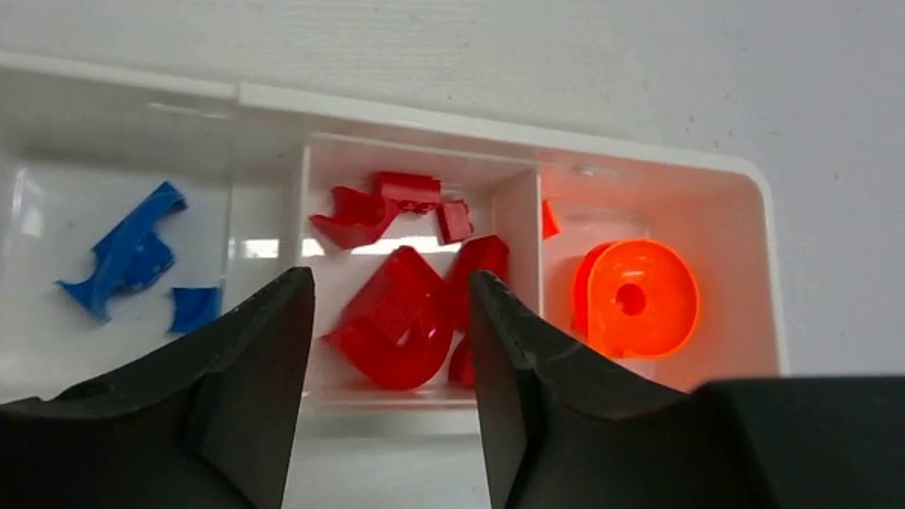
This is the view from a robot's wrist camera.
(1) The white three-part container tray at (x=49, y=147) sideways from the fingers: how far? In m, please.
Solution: 0.120m to the left
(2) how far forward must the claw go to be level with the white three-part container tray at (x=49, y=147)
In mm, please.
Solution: 64mm
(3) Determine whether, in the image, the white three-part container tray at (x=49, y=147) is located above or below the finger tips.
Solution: above
